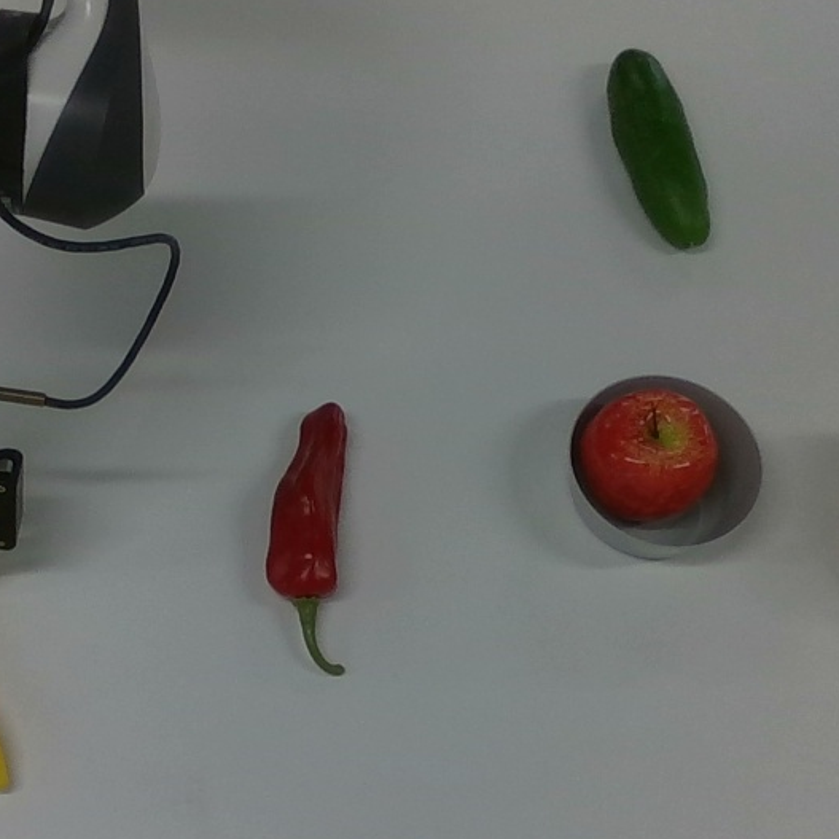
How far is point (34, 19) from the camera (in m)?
0.703
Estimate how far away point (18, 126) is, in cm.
68.4
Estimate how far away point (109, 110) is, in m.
0.685
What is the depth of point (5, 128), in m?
0.684
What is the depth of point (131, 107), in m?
0.694
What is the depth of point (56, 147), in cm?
68.9
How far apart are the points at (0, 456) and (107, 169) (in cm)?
18.7
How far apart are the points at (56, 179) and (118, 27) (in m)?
0.079
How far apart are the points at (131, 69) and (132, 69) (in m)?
0.001
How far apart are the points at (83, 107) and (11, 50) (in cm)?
4.4
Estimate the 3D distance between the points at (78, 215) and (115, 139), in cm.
5.0
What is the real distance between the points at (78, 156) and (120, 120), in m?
0.027
